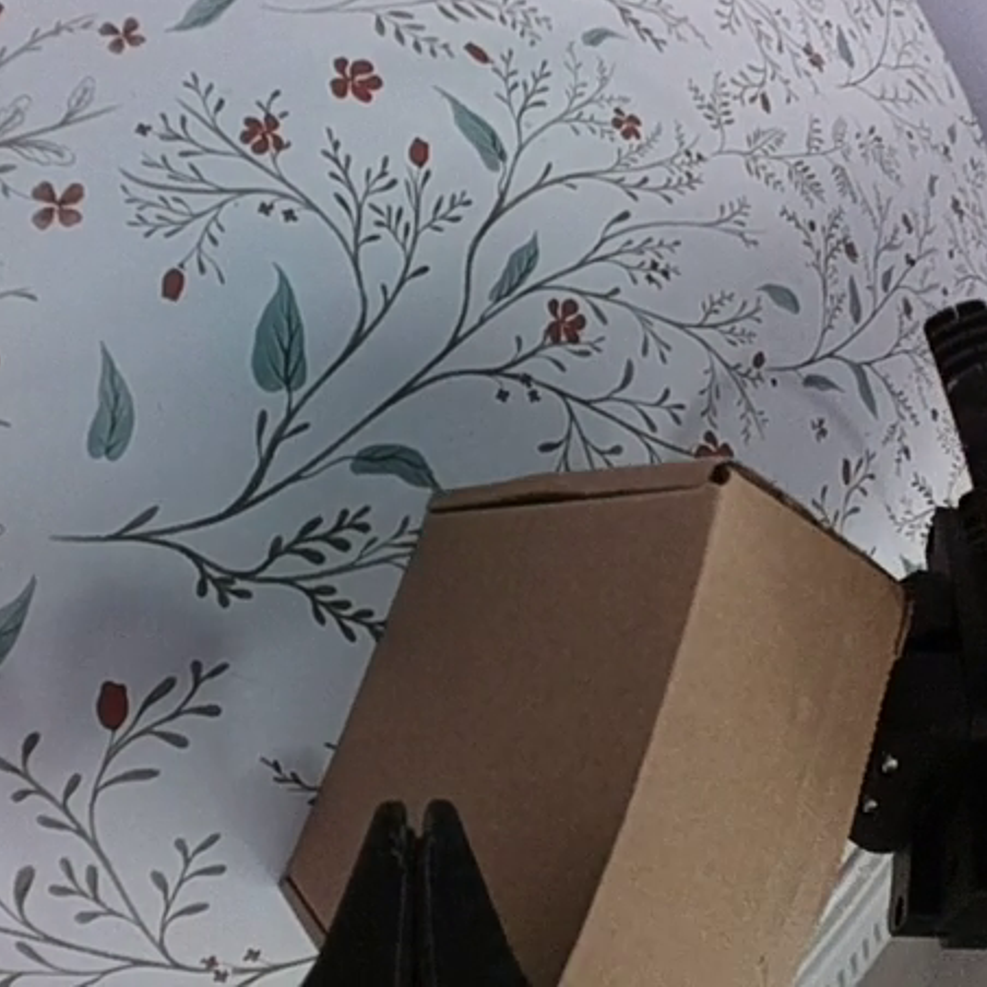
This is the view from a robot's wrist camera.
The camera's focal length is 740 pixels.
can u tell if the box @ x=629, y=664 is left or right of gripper Right.
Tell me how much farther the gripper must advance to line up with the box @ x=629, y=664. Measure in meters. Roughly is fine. About 0.02 m.
